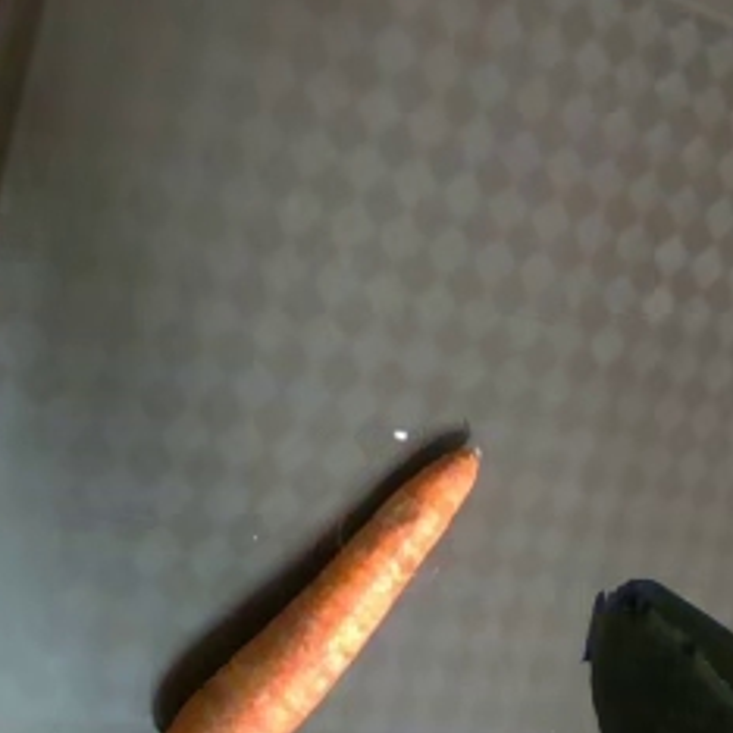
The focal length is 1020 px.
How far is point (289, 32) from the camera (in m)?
0.29
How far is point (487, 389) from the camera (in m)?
0.33
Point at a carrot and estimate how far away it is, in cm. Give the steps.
Position in the image: (249, 709)
Edges: (302, 596), (359, 654)
Size in pixels = sqrt((359 - 302)^2 + (654 - 596)^2) = 81 px
Real size ≈ 2.3 cm
Distance from the camera = focal length * real size / size in pixels = 1020 * 2.3 / 81 = 29.0 cm
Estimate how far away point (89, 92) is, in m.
0.27
